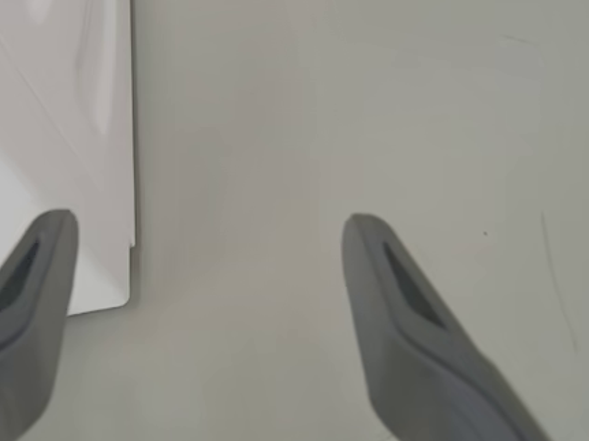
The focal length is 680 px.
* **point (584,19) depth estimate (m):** 0.428
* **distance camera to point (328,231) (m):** 0.388
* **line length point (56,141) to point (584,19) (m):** 0.326
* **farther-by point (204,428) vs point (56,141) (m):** 0.052
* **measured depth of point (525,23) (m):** 0.434
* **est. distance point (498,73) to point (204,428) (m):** 0.264
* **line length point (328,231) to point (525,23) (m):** 0.186
